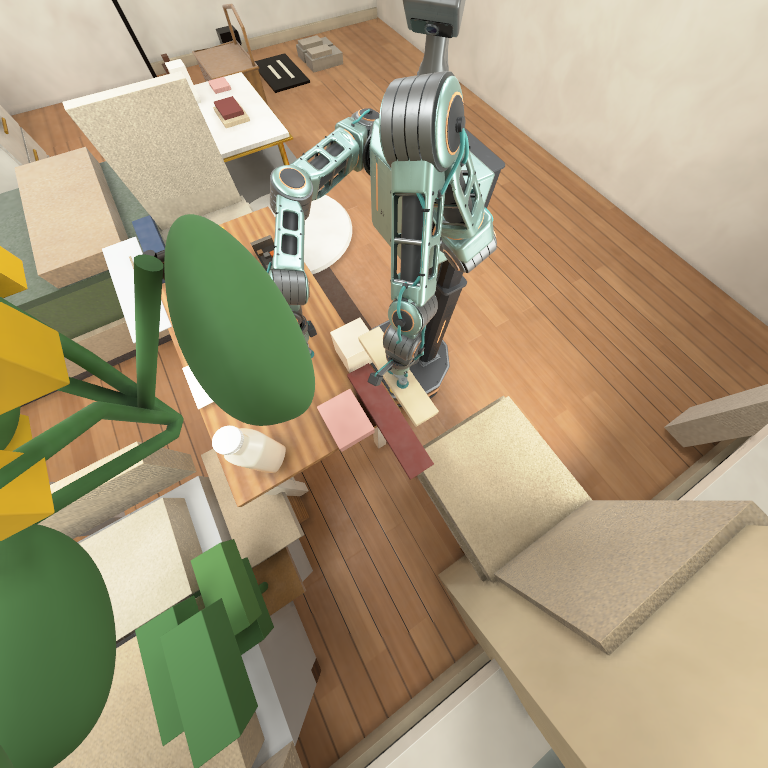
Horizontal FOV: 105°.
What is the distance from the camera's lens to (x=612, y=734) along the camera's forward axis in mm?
463

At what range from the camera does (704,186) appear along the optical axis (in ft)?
7.065

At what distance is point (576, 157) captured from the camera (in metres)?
2.774

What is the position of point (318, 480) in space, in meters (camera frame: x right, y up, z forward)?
(-0.396, -0.584, 1.766)

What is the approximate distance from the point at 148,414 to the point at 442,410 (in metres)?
1.662

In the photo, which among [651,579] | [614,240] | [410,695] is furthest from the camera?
[614,240]

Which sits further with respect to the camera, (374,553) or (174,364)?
(174,364)

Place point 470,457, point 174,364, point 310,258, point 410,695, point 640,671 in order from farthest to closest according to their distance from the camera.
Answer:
1. point 310,258
2. point 174,364
3. point 410,695
4. point 470,457
5. point 640,671

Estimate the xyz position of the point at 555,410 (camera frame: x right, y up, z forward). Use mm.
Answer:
(1146, -177, 1950)

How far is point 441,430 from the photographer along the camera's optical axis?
1.889 metres

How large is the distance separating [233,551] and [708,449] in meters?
2.738

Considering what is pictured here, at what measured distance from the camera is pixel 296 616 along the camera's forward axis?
4.872ft

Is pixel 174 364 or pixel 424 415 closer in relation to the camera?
pixel 424 415

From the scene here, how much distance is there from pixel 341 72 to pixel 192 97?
123.70 inches

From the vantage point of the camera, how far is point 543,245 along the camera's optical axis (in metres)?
2.497

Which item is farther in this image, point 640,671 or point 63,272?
point 63,272

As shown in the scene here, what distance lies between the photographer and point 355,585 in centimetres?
156.9

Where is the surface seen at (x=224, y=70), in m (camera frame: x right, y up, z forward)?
(-1.507, 2.963, 2.757)

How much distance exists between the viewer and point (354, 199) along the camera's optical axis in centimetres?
267.6

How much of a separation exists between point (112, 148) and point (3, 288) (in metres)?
1.653

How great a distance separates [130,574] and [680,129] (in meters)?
4.121

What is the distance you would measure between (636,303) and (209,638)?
10.248 feet

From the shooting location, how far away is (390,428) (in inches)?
42.11
